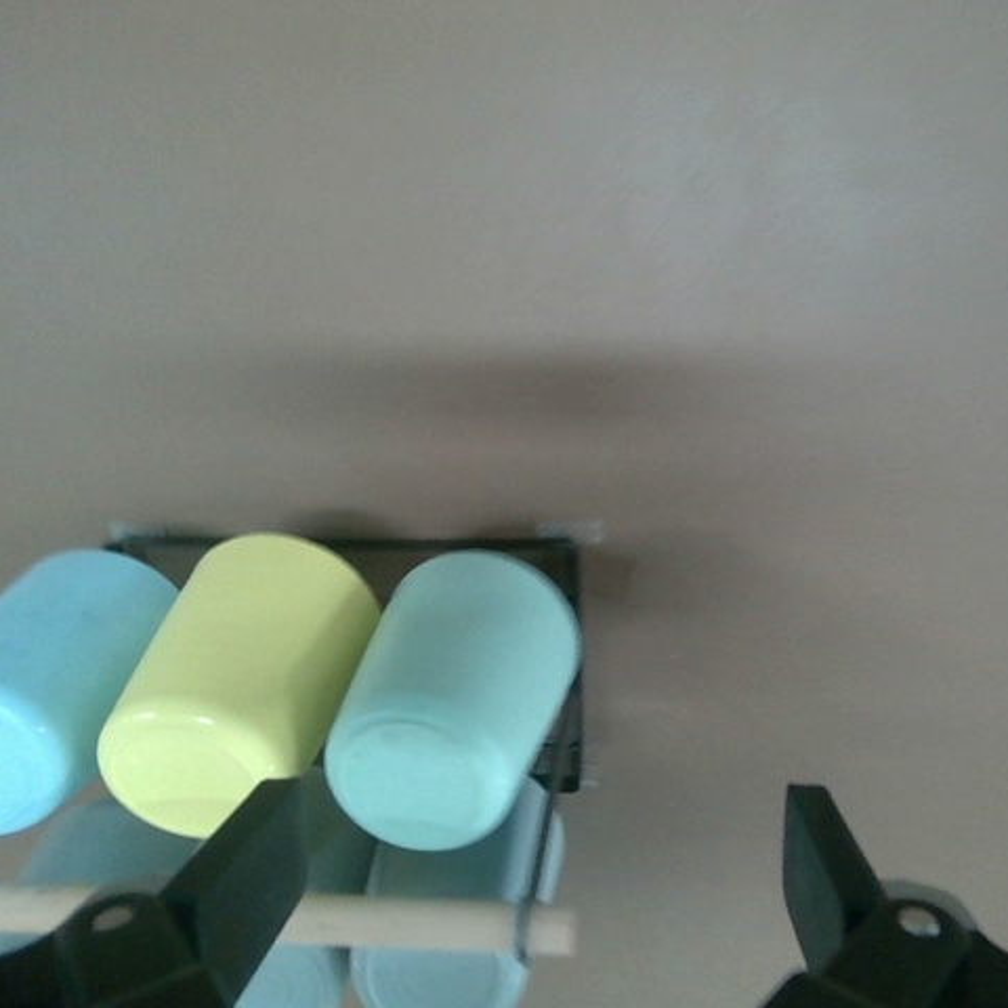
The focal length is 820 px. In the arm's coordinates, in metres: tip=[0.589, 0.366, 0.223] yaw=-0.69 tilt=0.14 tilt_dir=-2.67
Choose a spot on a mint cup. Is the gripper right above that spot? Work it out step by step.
Mint cup: at (450, 698)
Where the gripper would land: (605, 518)
Error right in the image ~ -0.039 m
Error up in the image ~ -0.015 m
Image right, in the arm's axes = (cos(yaw), sin(yaw)) = (cos(-0.69), sin(-0.69)) = (0.771, -0.637)
Image up, in the arm's axes = (-sin(yaw), cos(yaw)) = (0.637, 0.771)
Move = error right * image right + error up * image up = -0.039 * (0.771, -0.637) + (-0.015) * (0.637, 0.771) = (-0.040, 0.013) m
New position = tip + move = (0.589, 0.366) + (-0.040, 0.013) = (0.549, 0.379) m
Distance to move = sqrt((-0.040)**2 + 0.013**2) = 0.042 m
Lined up (within 0.02 m)? 0.042 >= 0.02, so no
